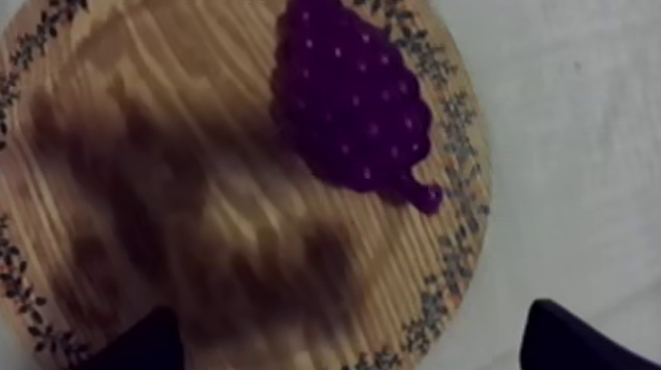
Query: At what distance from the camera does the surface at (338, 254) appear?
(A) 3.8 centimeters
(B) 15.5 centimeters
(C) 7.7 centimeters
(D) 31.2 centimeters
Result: (D) 31.2 centimeters
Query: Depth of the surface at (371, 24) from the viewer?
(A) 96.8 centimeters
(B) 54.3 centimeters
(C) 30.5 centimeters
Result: (C) 30.5 centimeters
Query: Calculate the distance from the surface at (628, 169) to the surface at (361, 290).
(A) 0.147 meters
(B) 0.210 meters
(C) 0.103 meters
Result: (B) 0.210 meters
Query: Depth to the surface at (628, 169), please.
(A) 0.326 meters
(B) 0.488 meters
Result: (A) 0.326 meters
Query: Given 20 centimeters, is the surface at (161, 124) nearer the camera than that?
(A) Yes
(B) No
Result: (B) No
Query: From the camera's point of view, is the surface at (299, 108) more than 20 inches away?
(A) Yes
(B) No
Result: (B) No
